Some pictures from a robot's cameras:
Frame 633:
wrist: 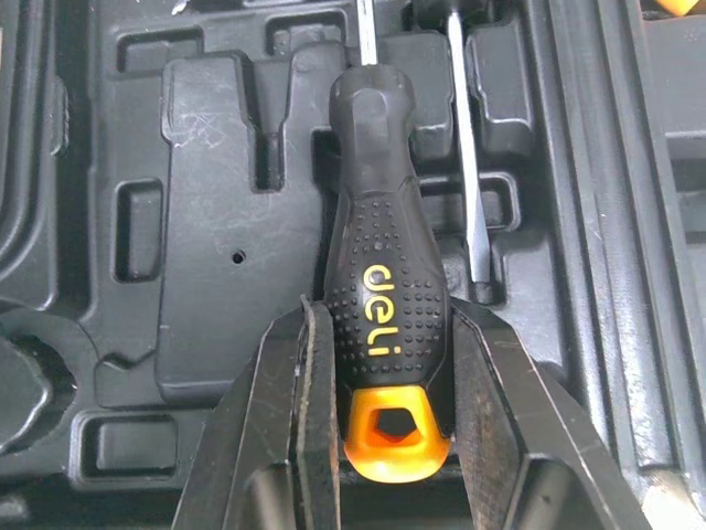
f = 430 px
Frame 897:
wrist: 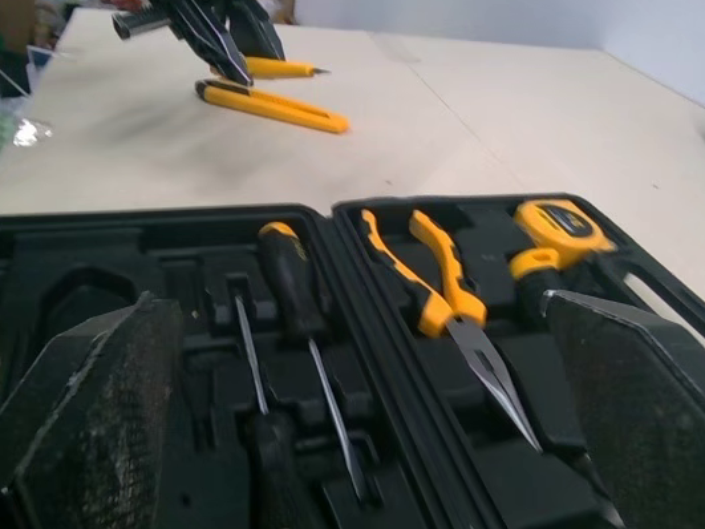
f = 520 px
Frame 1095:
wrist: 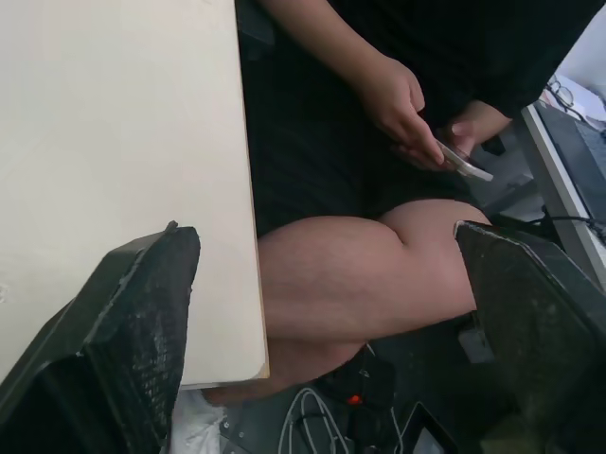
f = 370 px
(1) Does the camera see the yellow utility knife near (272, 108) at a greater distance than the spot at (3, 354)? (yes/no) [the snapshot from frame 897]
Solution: Yes.
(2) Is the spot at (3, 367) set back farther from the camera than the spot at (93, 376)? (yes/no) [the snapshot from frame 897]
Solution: Yes.
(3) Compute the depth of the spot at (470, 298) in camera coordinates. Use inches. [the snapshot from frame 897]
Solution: 10.3 inches.
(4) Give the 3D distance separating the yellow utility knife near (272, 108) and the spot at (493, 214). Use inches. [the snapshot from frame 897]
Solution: 8.9 inches.
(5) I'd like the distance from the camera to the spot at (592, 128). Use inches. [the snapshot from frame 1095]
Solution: 33.3 inches.
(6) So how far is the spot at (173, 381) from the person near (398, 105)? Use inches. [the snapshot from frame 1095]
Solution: 18.3 inches.
